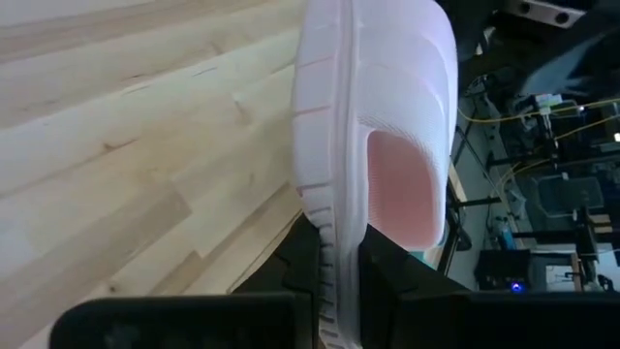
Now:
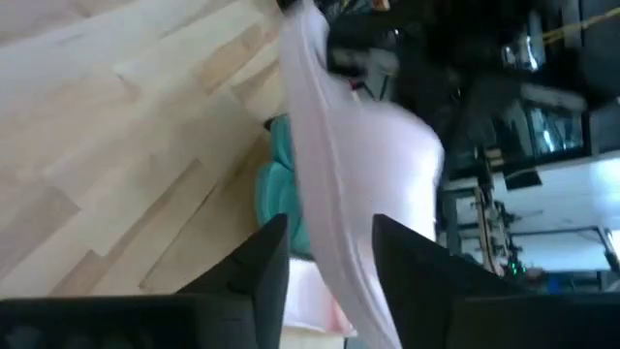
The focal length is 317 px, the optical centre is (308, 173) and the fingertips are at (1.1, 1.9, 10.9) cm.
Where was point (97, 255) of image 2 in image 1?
[198, 256]
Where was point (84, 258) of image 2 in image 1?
[188, 257]
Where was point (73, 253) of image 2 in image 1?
[181, 251]
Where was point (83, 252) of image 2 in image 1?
[189, 251]
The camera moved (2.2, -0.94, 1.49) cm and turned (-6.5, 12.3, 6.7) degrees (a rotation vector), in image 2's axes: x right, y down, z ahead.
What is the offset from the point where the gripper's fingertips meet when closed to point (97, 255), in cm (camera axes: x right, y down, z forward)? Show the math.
In image 1: (198, 256)
Lens distortion: small, but there's too little parallax to triangulate reliably
Depth by eye: about 28.0 cm
Right of the camera: about -18.9 cm
Down from the camera: about 7.4 cm
Offset = (right, down, depth) - fingertips = (-18.9, 7.4, 28.0) - (1.1, 1.9, 10.9) = (-20.0, 5.5, 17.1) cm
Between the fingers? no
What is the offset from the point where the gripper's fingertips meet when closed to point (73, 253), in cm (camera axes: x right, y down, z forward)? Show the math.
In image 1: (181, 251)
Lens distortion: small, but there's too little parallax to triangulate reliably
Depth by eye: about 26.5 cm
Right of the camera: about -20.0 cm
Down from the camera: about 6.8 cm
Offset = (right, down, depth) - fingertips = (-20.0, 6.8, 26.5) - (1.1, 1.9, 10.9) = (-21.1, 4.9, 15.6) cm
Between the fingers? no
